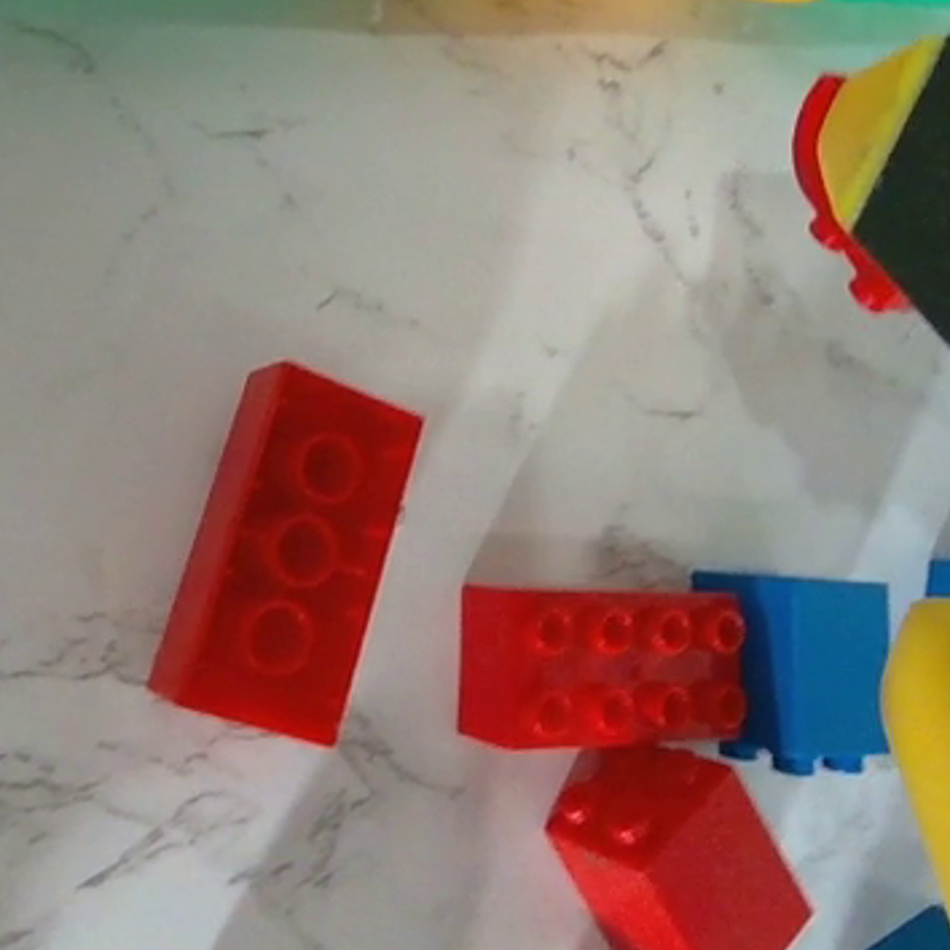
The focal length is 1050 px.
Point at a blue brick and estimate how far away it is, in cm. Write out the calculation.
Pixel: (814, 631)
Edges: (790, 578), (790, 771)
Size in pixels = 771 - 578 = 193 px
Actual size ≈ 4.2 cm
Distance = focal length · actual size / size in pixels = 1050 · 4.2 / 193 = 22.8 cm
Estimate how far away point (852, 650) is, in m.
0.236
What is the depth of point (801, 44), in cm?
31.1
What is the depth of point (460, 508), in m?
0.234
